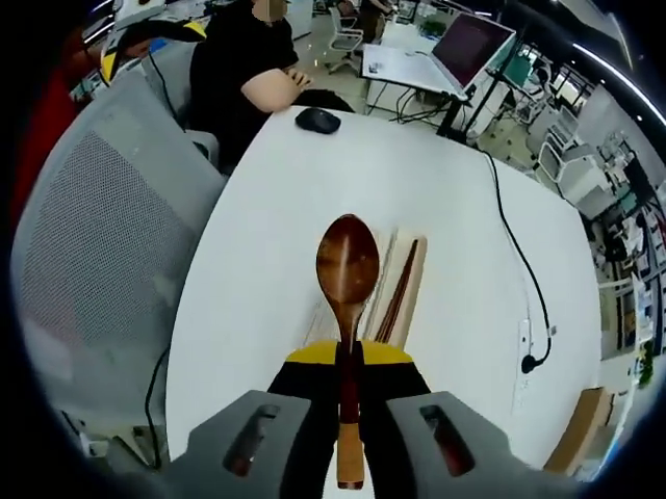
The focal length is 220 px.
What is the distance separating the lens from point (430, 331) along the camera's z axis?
27.6 cm

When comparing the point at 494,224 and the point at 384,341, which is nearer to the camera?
the point at 384,341

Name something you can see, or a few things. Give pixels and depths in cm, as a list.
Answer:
- wooden spoon [349,272]: 13.3 cm
- dark utensil [396,293]: 28.6 cm

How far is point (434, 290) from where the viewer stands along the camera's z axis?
0.30 metres

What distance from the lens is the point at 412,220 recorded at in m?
0.35

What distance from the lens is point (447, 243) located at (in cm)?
34.0

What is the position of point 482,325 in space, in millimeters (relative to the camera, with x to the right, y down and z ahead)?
(223, 134, 286)

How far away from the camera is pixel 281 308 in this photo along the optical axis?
267 millimetres

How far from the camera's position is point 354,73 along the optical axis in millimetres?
2224

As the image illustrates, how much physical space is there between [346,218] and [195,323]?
0.847 feet

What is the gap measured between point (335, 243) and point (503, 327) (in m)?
0.35

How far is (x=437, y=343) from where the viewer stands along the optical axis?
0.27 m

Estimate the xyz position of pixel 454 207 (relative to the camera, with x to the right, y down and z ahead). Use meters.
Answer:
(0.210, -0.068, 0.377)

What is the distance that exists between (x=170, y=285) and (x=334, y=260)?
0.966 feet

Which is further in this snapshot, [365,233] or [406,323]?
[406,323]

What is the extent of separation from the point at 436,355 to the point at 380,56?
72.0 centimetres

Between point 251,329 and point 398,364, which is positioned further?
point 251,329

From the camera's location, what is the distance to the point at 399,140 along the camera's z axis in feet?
1.45
